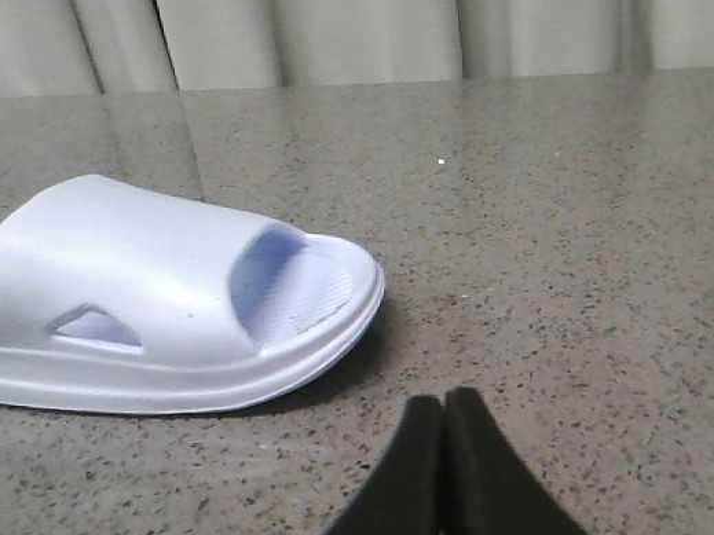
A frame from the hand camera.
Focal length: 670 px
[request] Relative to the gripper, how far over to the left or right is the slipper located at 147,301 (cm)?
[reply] Left: 9.4 centimeters.
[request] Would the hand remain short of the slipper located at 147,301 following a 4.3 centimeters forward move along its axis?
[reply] Yes.
